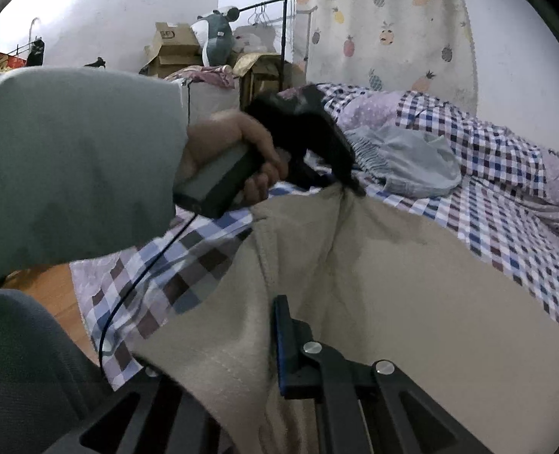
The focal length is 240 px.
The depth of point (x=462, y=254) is 9.3 in.
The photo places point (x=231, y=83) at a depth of 46.9 in.
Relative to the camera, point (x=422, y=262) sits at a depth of 8.9 in.
